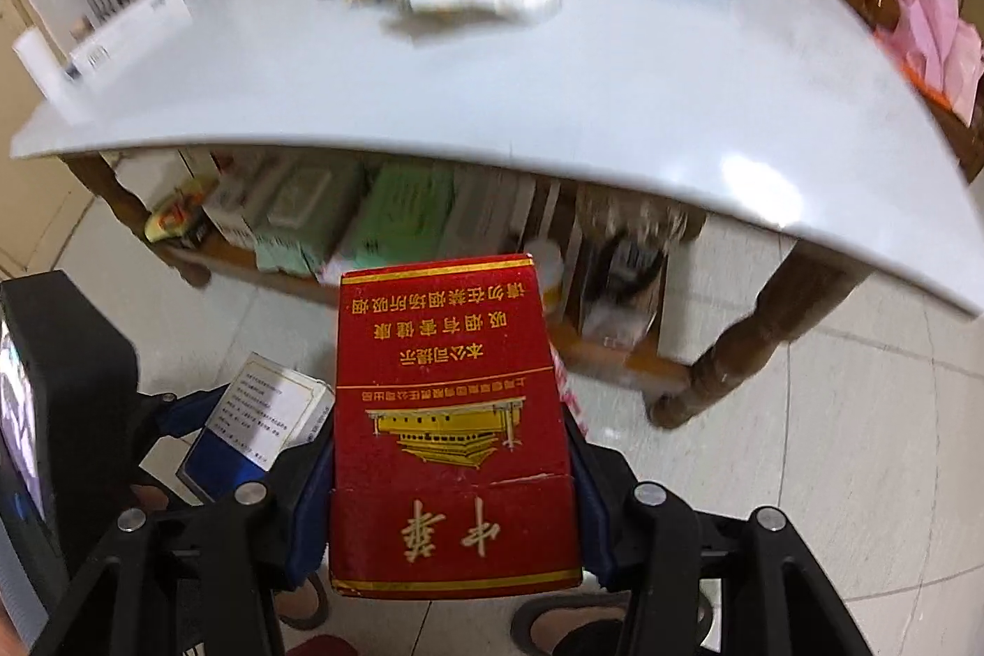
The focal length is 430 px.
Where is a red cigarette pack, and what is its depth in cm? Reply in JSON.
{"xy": [451, 458], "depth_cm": 9.2}
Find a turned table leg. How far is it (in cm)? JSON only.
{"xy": [102, 188], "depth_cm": 51.3}
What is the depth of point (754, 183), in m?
0.125
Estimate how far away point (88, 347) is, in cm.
7.1
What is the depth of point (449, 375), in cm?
10.2
